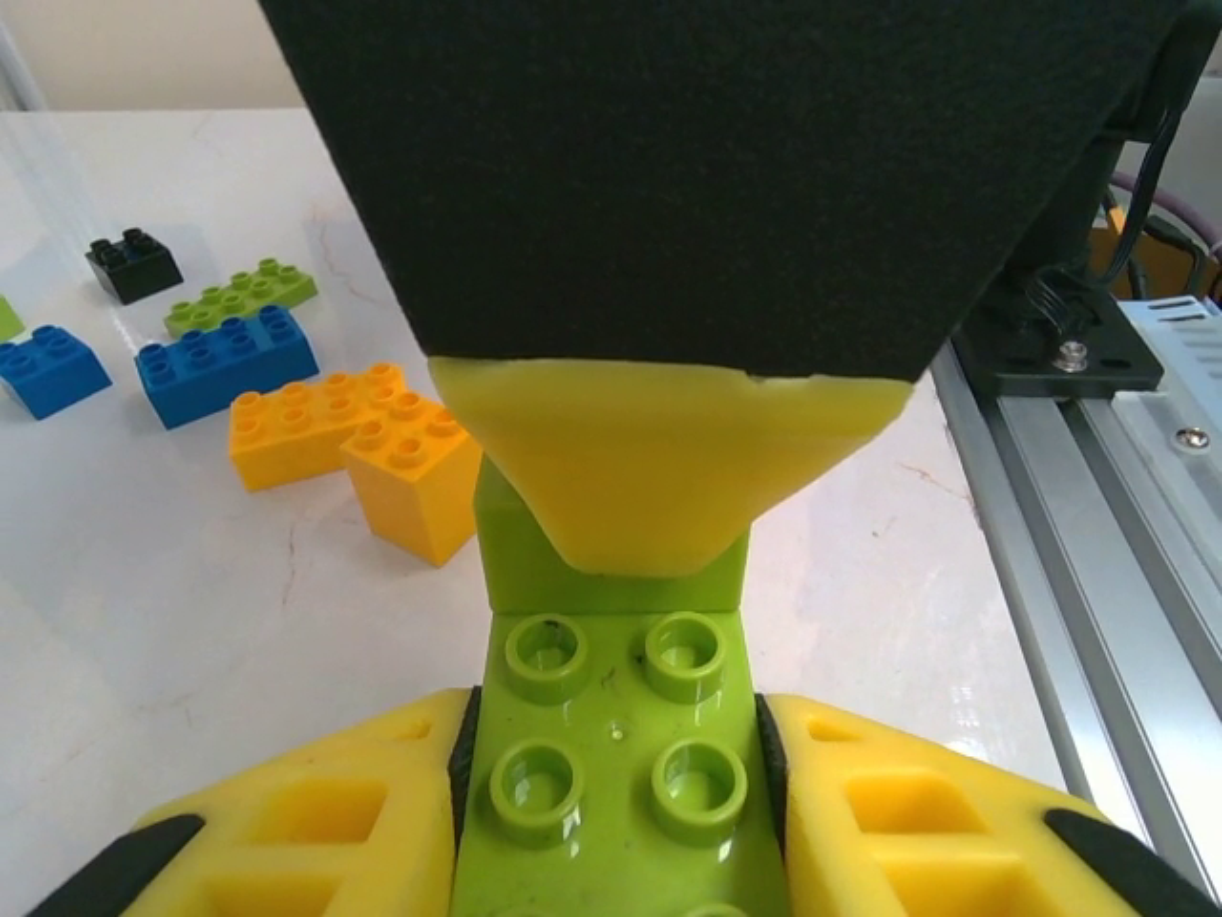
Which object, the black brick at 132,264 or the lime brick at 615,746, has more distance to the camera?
The black brick
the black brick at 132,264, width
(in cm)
3.6 cm
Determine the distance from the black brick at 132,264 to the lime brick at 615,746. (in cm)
39.7 cm
